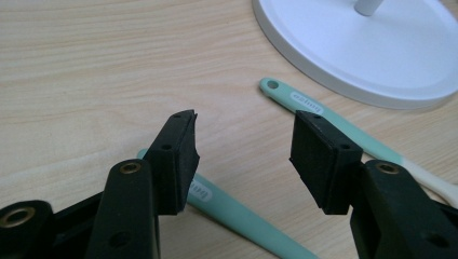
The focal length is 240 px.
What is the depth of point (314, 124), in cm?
9.1
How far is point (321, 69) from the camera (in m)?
0.173
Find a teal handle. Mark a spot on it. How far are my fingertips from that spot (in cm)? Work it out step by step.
Where the fingertips would meet: pixel (249, 133), depth ≈ 11.2 cm
Teal handle: pixel (293, 99), depth ≈ 15.8 cm
Ahead = object depth − fingertip depth = 15.8 − 11.2 = 4.6 cm
Right of the fingertips ≈ 3.3 cm
Down from the fingertips ≈ -2.2 cm
Total distance = √(ahead² + right² + down²) = √(4.6² + 3.3² + (-2.2)²) = 6.1 cm
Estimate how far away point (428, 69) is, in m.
0.195
